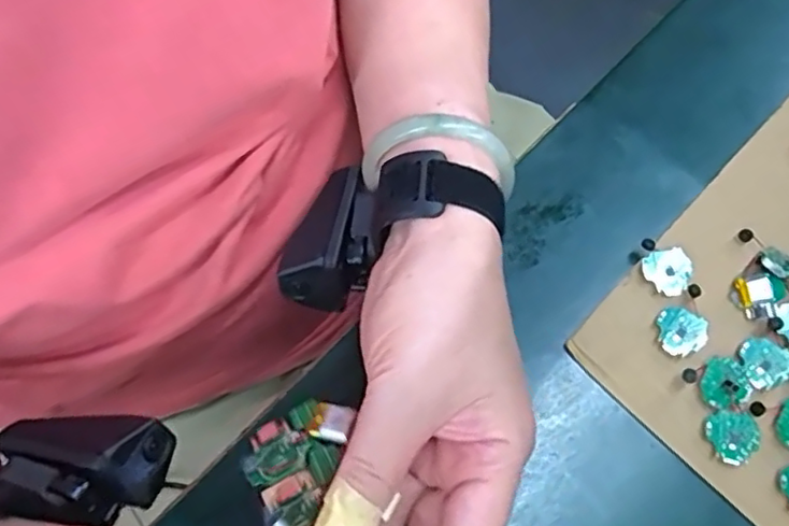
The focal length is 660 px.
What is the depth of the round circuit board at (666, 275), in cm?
34.9
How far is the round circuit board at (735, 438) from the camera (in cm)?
31.7
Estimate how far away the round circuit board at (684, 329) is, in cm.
33.7
